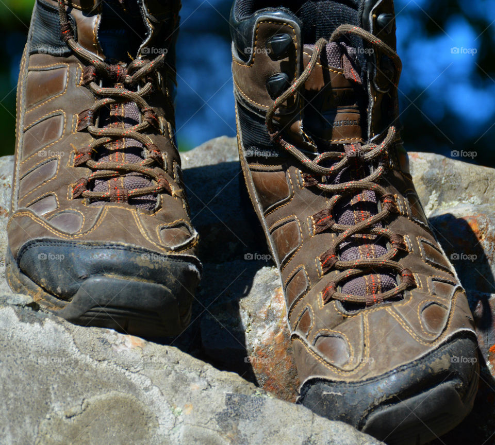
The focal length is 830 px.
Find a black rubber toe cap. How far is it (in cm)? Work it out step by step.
Position in the image: (112, 284)
Edge pixels: (17, 266), (191, 300)
Size in pixels = √((191 − 17)² + (300 − 266)²) = 177 px
Physical size ≈ 9.3 cm
Distance from the camera = focal length × physical size ÷ size in pixels = 830 × 9.3 ÷ 177 = 43.6 cm
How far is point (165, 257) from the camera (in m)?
0.444
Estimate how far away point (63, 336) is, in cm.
42.2
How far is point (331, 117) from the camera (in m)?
0.501
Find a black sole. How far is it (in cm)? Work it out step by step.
Position in the image: (110, 303)
Edge pixels: (8, 283), (189, 319)
Size in pixels = √((189 − 8)² + (319 − 283)²) = 185 px
Physical size ≈ 9.6 cm
Distance from the camera = focal length × physical size ÷ size in pixels = 830 × 9.6 ÷ 185 = 43.1 cm
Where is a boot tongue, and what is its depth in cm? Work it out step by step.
Position in the image: (346, 137)
Edge pixels: (327, 44), (370, 304)
Size in pixels = √((370 − 327)² + (304 − 44)²) = 264 px
Physical size ≈ 16.0 cm
Distance from the camera = focal length × physical size ÷ size in pixels = 830 × 16.0 ÷ 264 = 50.3 cm
